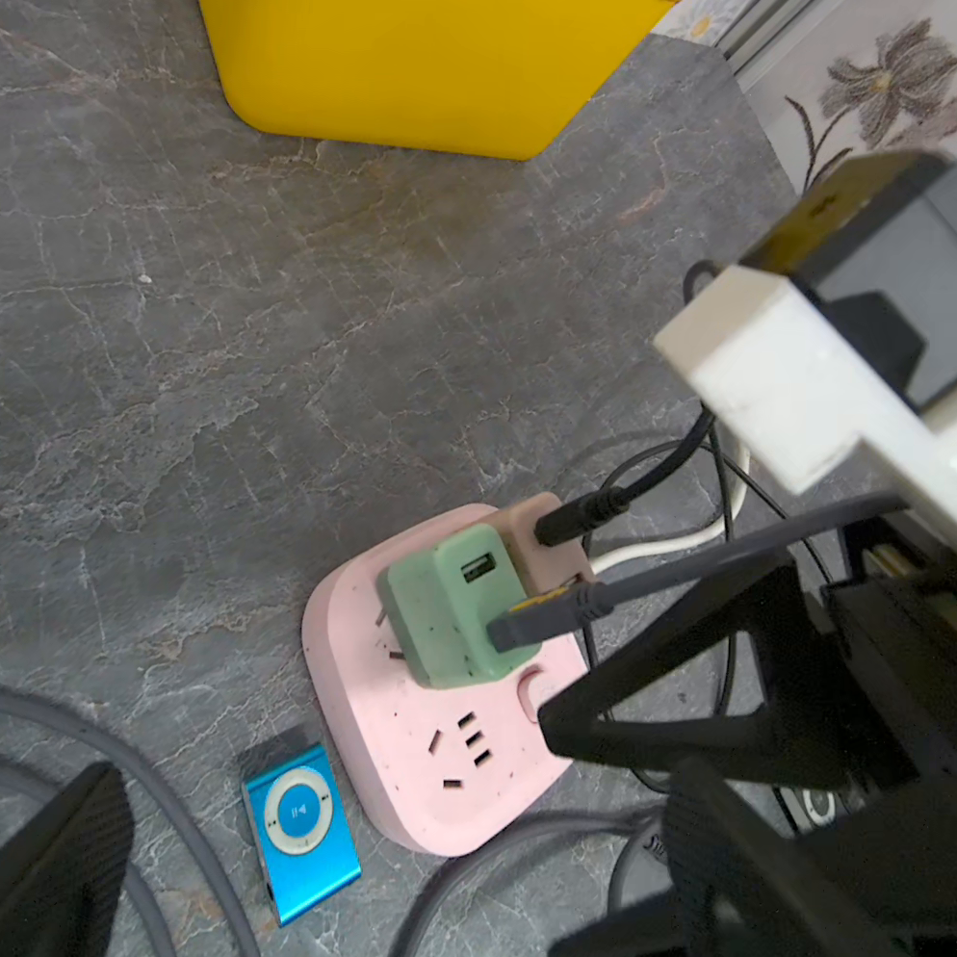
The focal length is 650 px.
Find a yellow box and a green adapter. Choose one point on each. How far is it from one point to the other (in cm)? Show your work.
Yellow box: at (428, 1), depth ≈ 26.5 cm
Green adapter: at (448, 587), depth ≈ 18.7 cm
Offset across the image ≈ 20.7 cm
Depth offset = 26.5 - 18.7 = 7.8 cm
Distance = sqrt(offset across the image^2 + depth offset^2) = sqrt(20.7^2 + 7.8^2) = 22.1 cm
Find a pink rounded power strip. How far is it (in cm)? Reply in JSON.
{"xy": [448, 760], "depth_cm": 21.4}
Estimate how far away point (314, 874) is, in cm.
20.2
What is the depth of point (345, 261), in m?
0.312
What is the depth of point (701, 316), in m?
0.101
